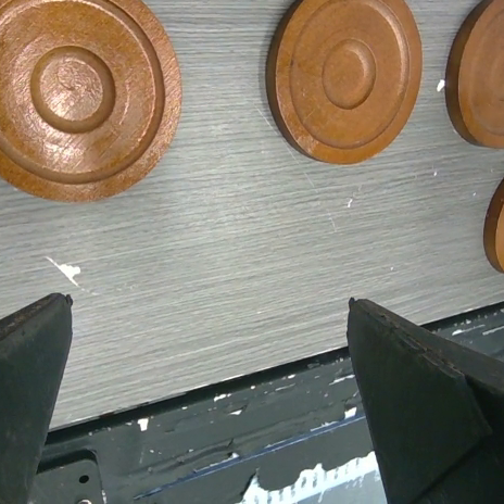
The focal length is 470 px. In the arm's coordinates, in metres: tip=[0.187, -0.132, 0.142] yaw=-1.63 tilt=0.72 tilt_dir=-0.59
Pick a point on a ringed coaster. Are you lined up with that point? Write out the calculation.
Ringed coaster: pixel (64, 75)
Going straight down, the gripper lands at: (117, 220)
Error right in the picture ≈ -0.025 m
Error up in the picture ≈ 0.076 m
Picture right, in the arm's axes = (cos(yaw), sin(yaw)) = (cos(-1.63), sin(-1.63)) = (-0.059, -0.998)
Picture up, in the arm's axes = (-sin(yaw), cos(yaw)) = (0.998, -0.059)
Move = error right * picture right + error up * picture up = -0.025 * (-0.059, -0.998) + 0.076 * (0.998, -0.059) = (0.077, 0.020) m
Goal = tip + move = (0.187, -0.132) + (0.077, 0.020) = (0.264, -0.112) m
Distance to move = sqrt(0.077^2 + 0.020^2) = 0.080 m
Lined up (within 0.02 m)? 0.080 >= 0.02, so no
